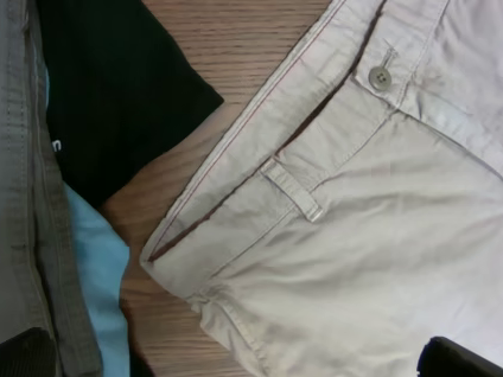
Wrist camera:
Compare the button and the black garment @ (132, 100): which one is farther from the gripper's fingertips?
The button.

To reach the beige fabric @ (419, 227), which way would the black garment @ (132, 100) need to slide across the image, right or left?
Right.

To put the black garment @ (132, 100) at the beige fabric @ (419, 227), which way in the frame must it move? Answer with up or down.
Down.

